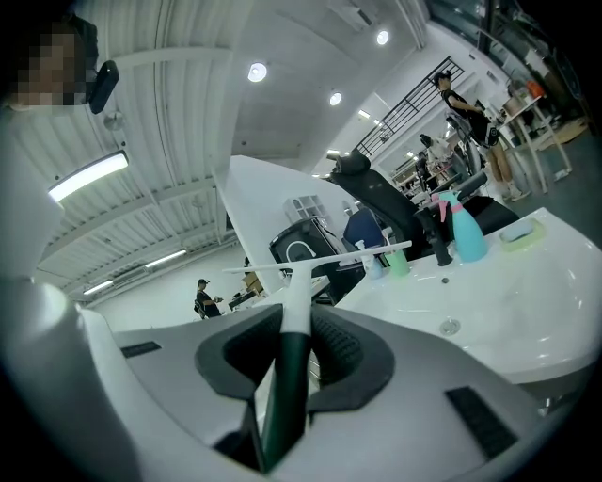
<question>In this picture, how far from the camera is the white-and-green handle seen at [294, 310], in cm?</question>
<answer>10.0 centimeters</answer>
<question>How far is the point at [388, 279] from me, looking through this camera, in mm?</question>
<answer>458 millimeters</answer>
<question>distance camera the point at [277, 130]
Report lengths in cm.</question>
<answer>451.4 centimeters</answer>
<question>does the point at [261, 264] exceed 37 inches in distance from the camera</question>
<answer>yep</answer>
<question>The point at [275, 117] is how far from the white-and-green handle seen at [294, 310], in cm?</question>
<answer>572.9 centimeters</answer>
